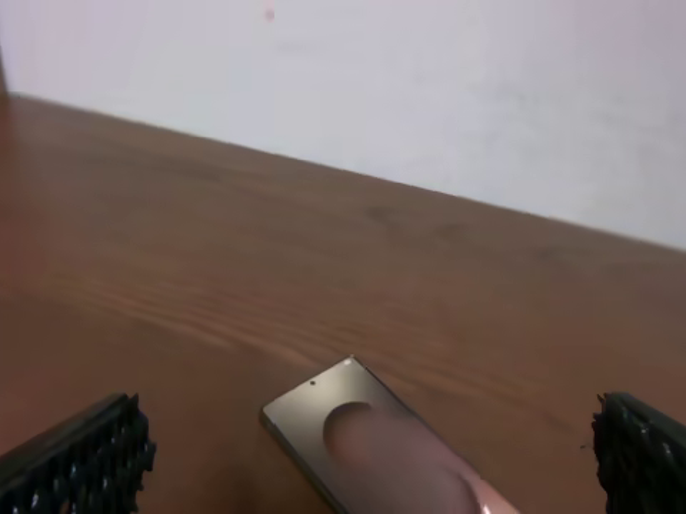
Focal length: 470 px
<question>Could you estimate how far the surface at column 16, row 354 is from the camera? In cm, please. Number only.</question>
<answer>29.1</answer>
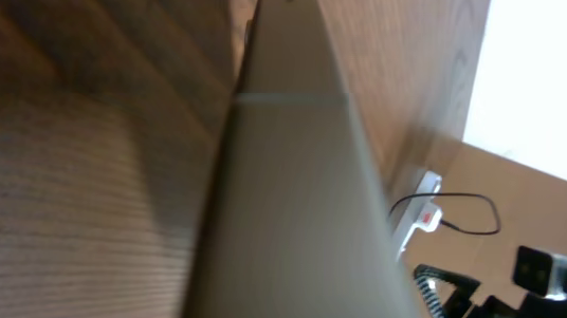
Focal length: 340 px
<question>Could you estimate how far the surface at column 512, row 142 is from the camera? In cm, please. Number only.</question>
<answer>88.1</answer>
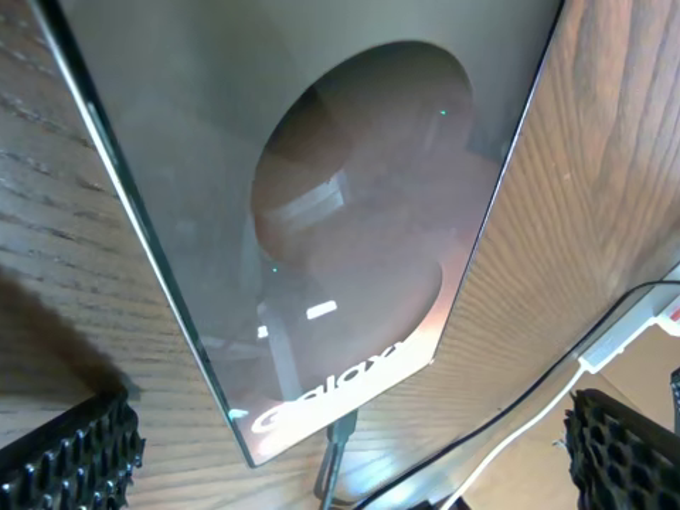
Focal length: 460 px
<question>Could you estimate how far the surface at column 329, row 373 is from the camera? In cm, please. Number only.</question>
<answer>13.1</answer>
